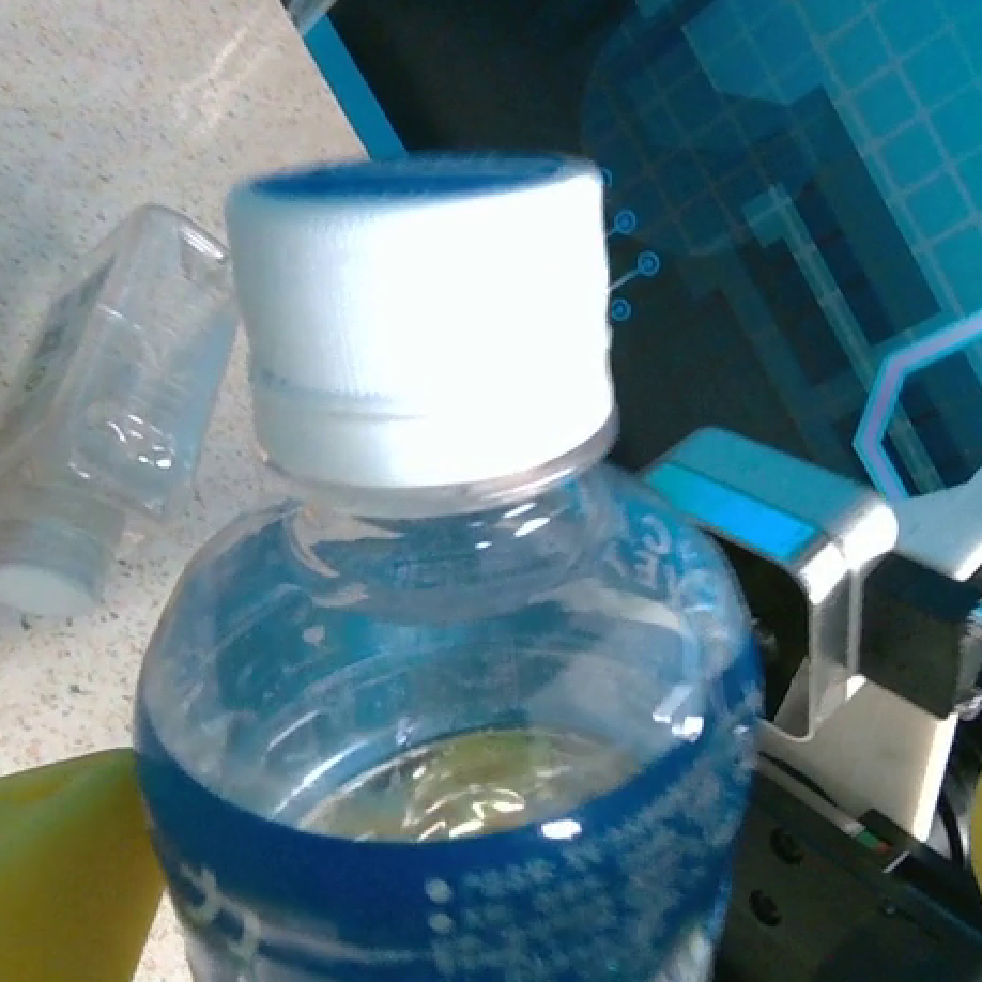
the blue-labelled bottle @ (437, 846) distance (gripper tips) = 3.2 centimetres.
